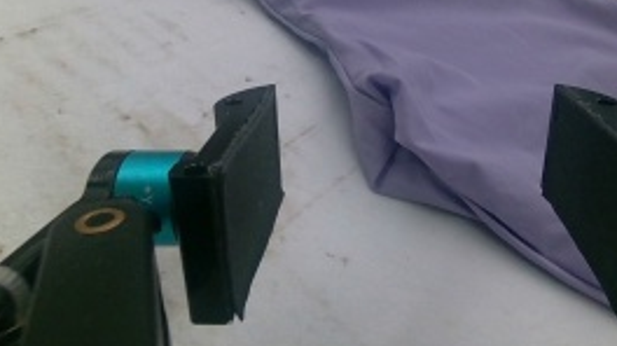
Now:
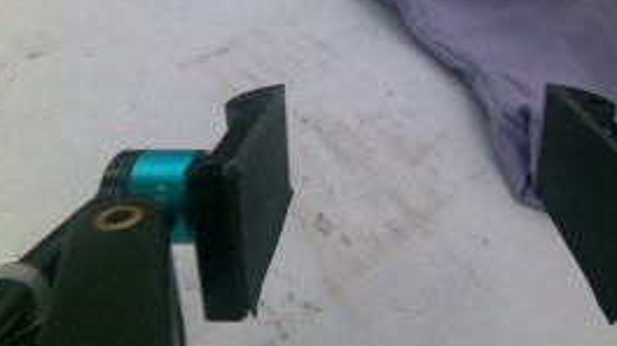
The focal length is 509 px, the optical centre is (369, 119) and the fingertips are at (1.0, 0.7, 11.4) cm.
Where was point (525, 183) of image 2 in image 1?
[381, 171]
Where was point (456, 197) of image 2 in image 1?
[321, 202]
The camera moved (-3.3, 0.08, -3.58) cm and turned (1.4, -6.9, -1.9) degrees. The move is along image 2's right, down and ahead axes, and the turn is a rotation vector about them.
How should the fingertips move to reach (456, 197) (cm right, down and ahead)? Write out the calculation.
In image 1: (321, 202)
Lens distortion: small
With the camera's turn undone = (321, 202) rotated by (-1.4, 6.9, 1.9) degrees = (379, 214)
Disparity in x = 379 - 456 = -77 px
Pixels from centre = 379 - 369 = 10 px
Depth = (focal length * move right - pixels from centre * move ahead) / disparity = (509 * (-3.3) - 10 * (-3.58)) / (-77) = (-1679.7 - (-35.8)) / (-77) = -1643.9 / (-77) = 21.3 cm
Right of the camera = (x - centre x) * depth / focal length = (456 - 369) * 21.3 / 509 = 3.6 cm
Down from the camera = (y - centre y) * depth / focal length = (197 - 119) * 21.3 / 509 = 3.3 cm
From the fingertips = (right, down, depth) - fingertips = (3.6, 3.3, 21.3) - (1.0, 0.7, 11.4) = (2.6, 2.6, 9.9) cm
Would the fingertips close on that exact spot? no
